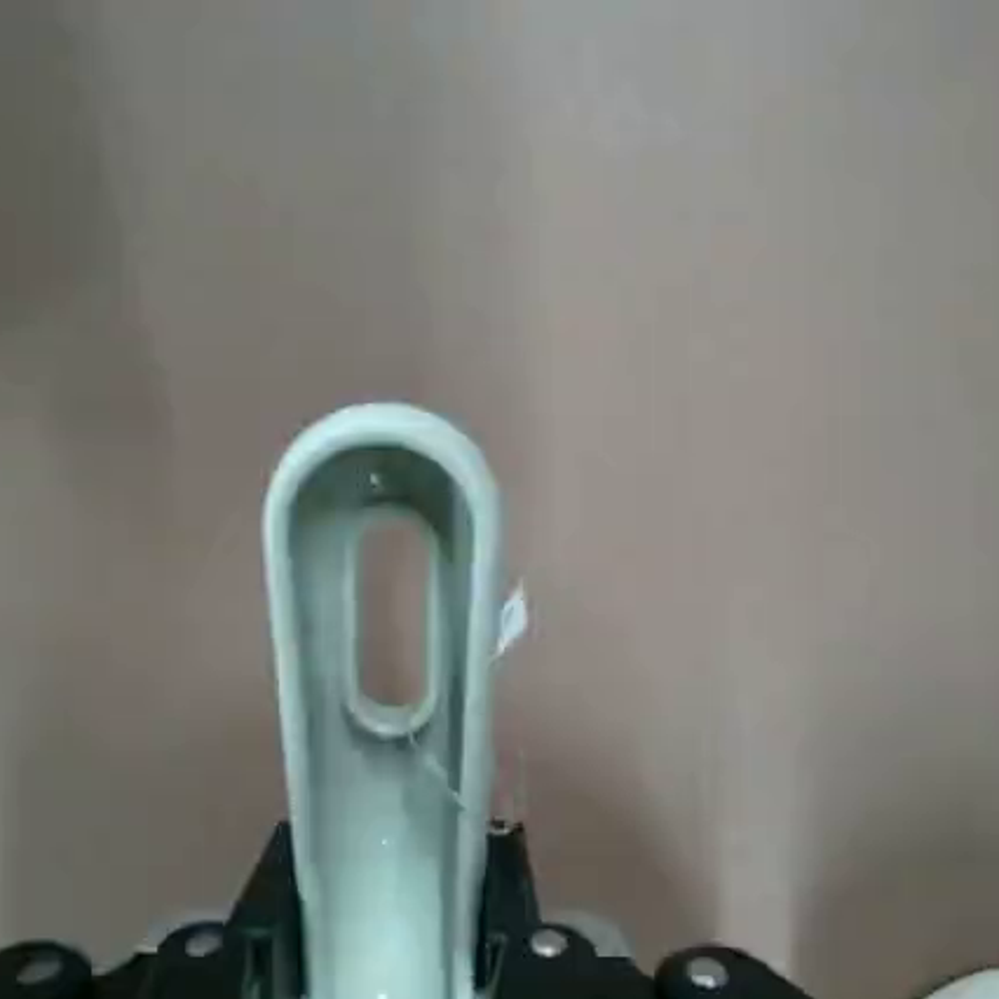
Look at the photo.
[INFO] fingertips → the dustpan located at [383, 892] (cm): 1.3
